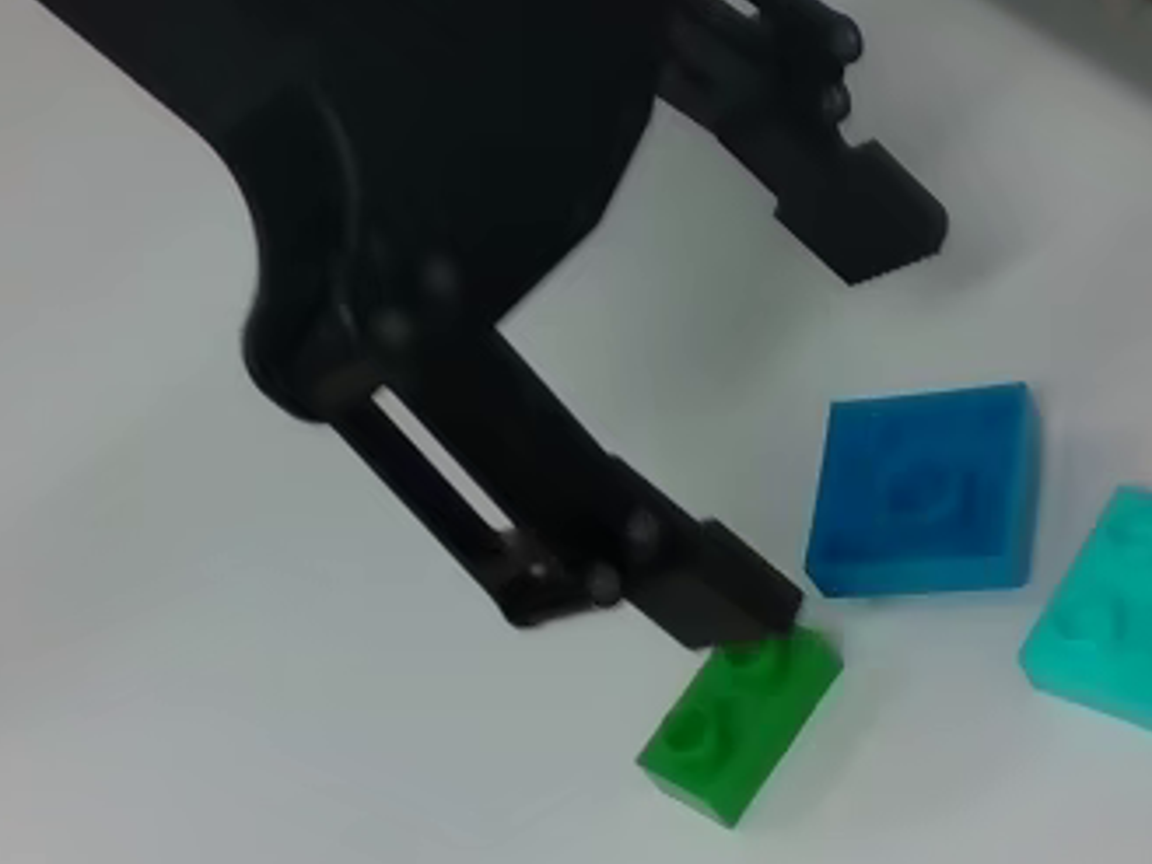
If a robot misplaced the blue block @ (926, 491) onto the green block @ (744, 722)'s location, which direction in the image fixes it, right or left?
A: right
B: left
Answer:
A
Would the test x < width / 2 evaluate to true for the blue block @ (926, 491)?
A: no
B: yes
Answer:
A
